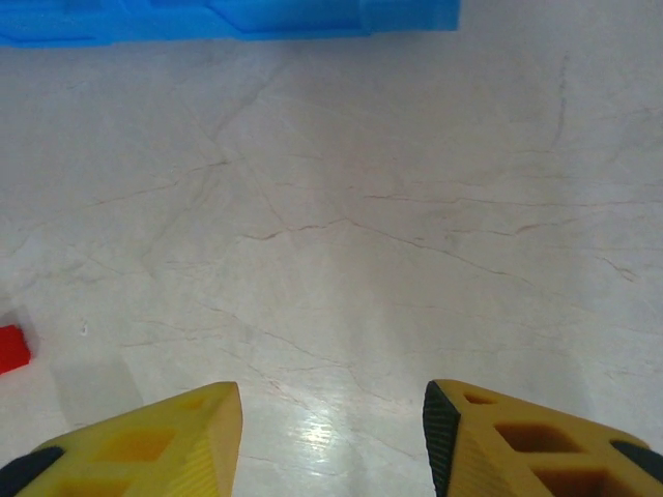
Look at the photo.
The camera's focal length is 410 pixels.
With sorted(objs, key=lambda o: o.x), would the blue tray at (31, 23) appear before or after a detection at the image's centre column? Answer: before
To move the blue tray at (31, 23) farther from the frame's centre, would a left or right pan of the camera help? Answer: right
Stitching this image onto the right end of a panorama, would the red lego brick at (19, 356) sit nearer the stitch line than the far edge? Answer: yes
